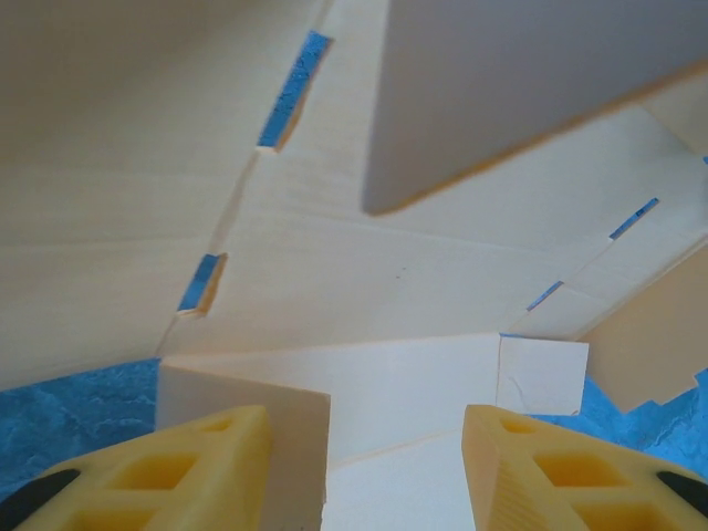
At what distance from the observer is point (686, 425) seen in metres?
0.332

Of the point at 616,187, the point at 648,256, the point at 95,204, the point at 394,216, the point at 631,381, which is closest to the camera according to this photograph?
the point at 95,204

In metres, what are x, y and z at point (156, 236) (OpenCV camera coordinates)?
(-0.034, -0.005, 0.073)

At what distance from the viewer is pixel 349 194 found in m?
0.087

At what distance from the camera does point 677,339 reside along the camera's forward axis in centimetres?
20.0

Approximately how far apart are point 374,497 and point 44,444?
0.113 m

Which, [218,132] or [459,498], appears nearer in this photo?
[218,132]

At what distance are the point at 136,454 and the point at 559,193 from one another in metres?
0.119

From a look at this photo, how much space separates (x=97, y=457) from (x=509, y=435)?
0.219 feet

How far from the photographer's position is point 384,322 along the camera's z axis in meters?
0.142

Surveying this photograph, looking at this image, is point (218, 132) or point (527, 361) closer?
point (218, 132)

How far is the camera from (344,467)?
0.158m

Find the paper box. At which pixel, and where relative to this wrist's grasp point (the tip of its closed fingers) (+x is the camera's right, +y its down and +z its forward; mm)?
(365, 266), offset (0, -35, 18)

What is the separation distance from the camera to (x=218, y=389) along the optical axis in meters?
0.100

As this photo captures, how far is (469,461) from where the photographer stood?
0.291 ft

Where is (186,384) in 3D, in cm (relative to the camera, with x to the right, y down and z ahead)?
(-4.1, 2.8, 10.3)

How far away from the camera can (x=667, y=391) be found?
0.676 feet

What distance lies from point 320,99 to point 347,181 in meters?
0.020
